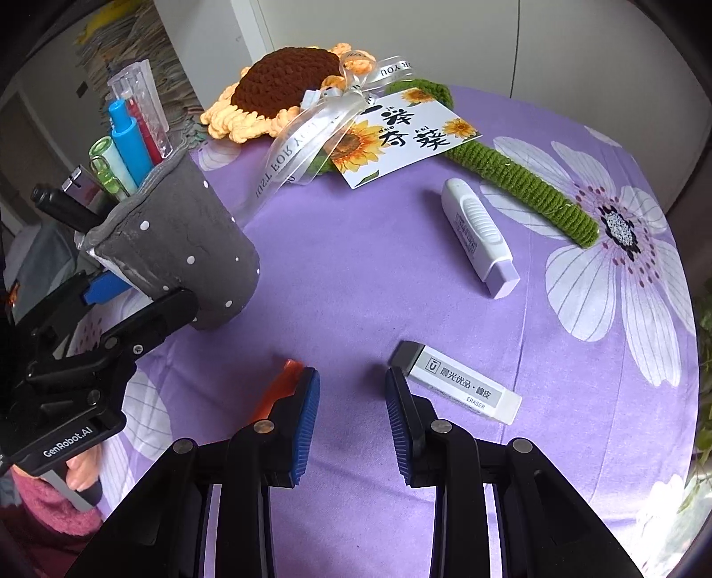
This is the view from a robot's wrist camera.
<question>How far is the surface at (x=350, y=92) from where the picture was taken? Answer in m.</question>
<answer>0.172</answer>
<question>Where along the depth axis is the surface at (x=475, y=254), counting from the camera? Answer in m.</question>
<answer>0.138</answer>
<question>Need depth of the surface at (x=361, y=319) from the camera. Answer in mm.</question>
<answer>143</answer>
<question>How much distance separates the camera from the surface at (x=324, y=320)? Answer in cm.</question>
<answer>14.5</answer>
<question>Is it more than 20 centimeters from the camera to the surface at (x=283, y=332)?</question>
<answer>No.</answer>
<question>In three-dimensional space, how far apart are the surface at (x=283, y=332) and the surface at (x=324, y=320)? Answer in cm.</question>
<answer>2.4</answer>
